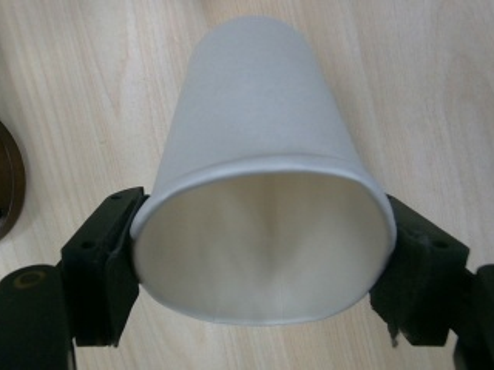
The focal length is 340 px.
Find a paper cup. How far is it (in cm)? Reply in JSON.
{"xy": [252, 265], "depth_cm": 9.3}
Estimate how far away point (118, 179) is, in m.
0.21
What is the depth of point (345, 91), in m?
0.19
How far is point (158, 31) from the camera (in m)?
0.20
